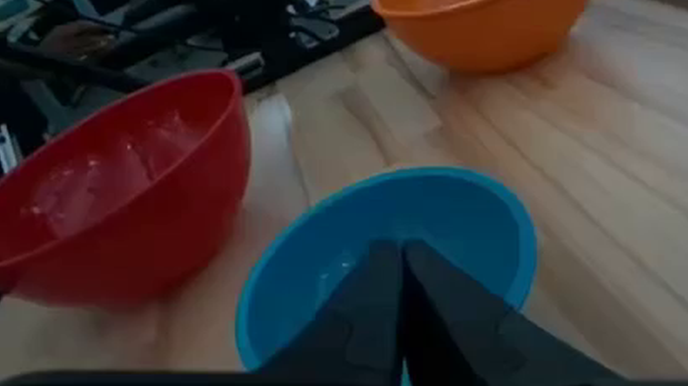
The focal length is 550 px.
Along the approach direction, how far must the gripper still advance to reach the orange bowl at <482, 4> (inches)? 14 inches
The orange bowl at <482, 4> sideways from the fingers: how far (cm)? 10 centimetres right
